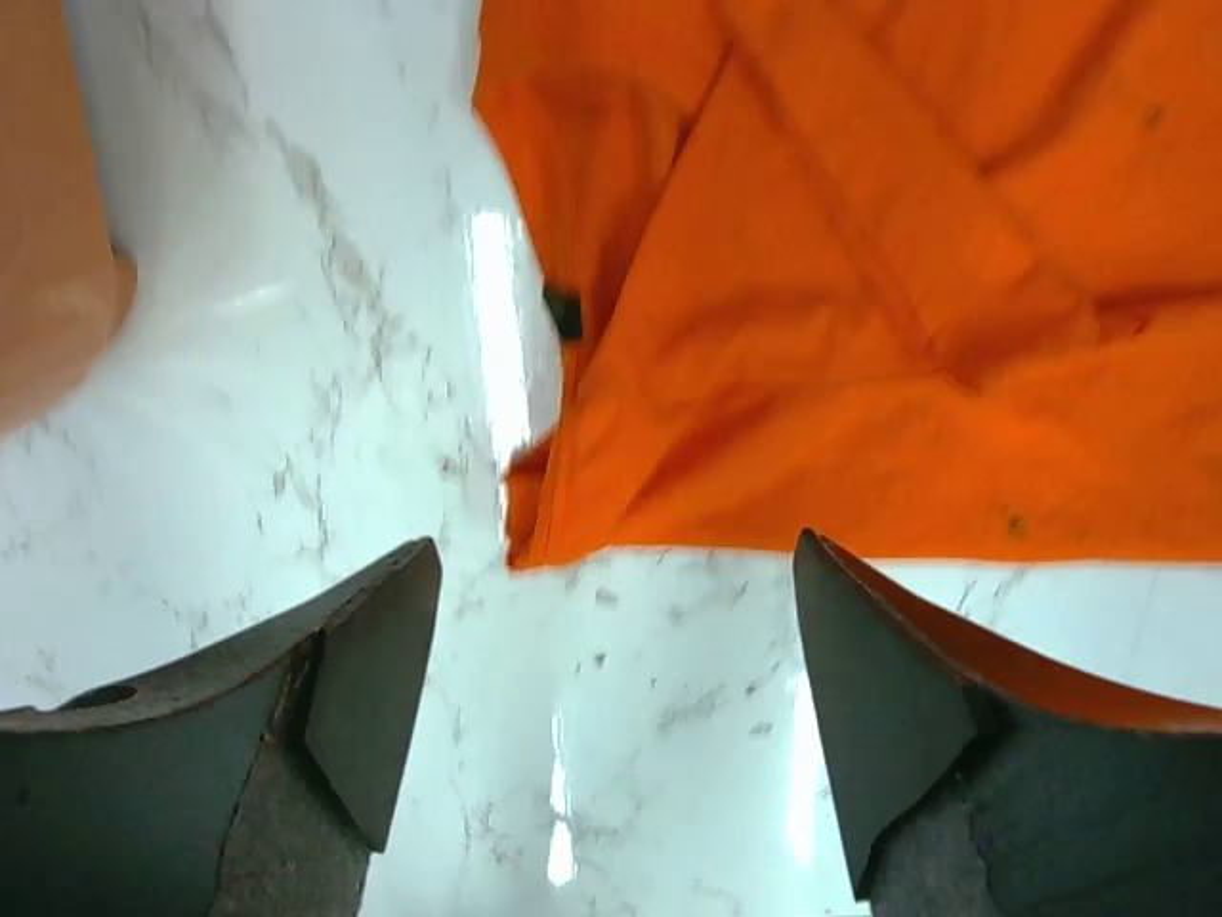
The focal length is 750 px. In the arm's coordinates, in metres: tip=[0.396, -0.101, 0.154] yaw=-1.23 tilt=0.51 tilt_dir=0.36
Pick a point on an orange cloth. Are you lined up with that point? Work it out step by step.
Orange cloth: pixel (888, 249)
Where the gripper would land: (620, 389)
Error right in the picture: about 0.093 m
Error up in the picture: about 0.046 m
Picture right, in the arm's axes = (cos(yaw), sin(yaw)) = (cos(-1.23), sin(-1.23)) = (0.334, -0.942)
Picture up, in the arm's axes = (-sin(yaw), cos(yaw)) = (0.942, 0.334)
Move = error right * picture right + error up * picture up = 0.093 * (0.334, -0.942) + 0.046 * (0.942, 0.334) = (0.074, -0.072) m
New position = tip + move = (0.396, -0.101) + (0.074, -0.072) = (0.470, -0.173) m
Distance to move = sqrt(0.074^2 + (-0.072)^2) = 0.103 m
Lined up (within 0.02 m)? 0.103 >= 0.02, so no
